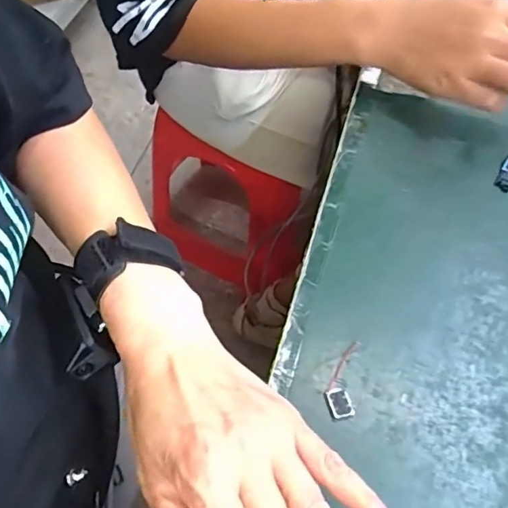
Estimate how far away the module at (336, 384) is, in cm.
31.9
